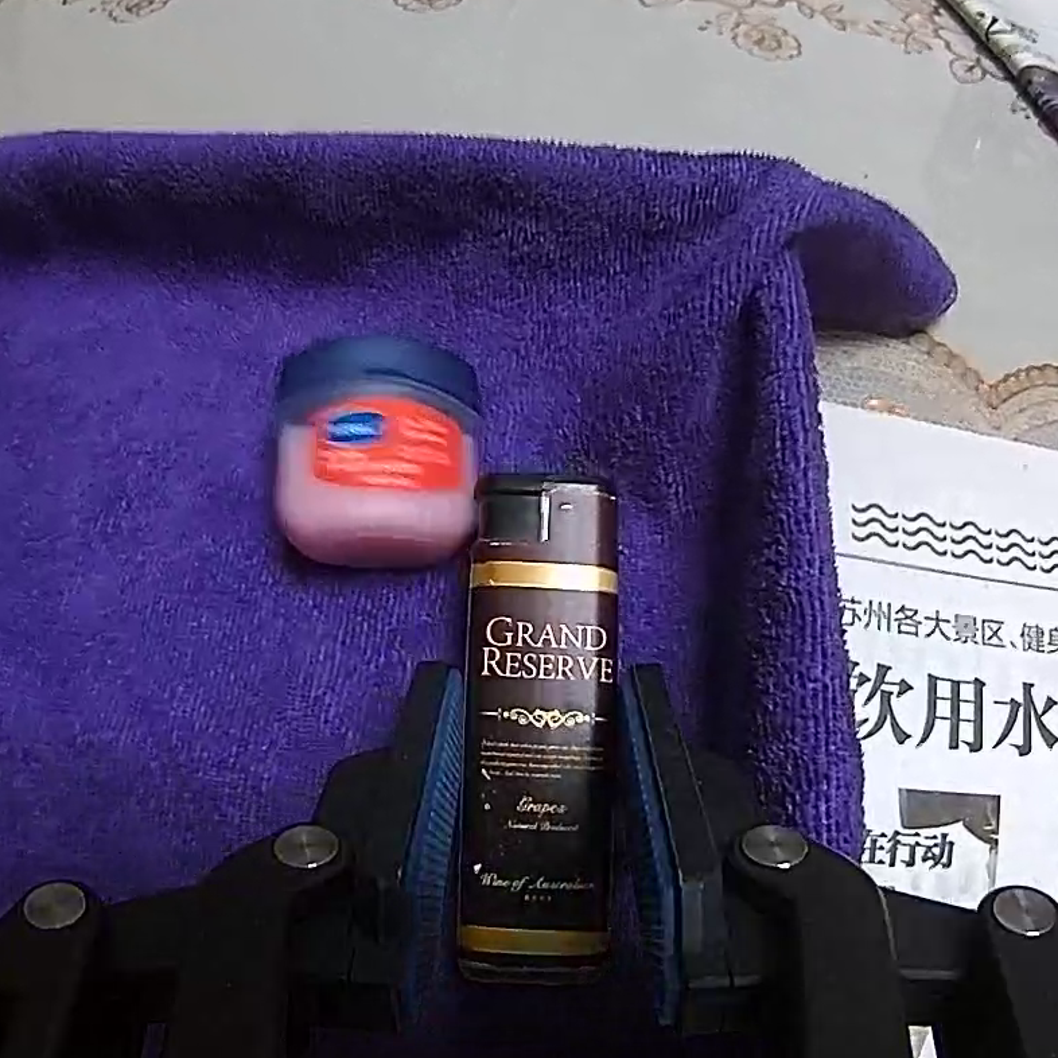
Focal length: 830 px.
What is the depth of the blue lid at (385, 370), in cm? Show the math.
True size ≈ 3.4 cm
Endpoints: (283, 364), (475, 377)
Size in pixels = √((475 − 283)² + (377 − 364)²) = 192 px
Depth = focal length × true size ÷ size in pixels = 830 × 3.4 ÷ 192 = 14.7 cm
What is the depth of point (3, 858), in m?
0.110
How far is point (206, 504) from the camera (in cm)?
14.2
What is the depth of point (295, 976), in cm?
6.0
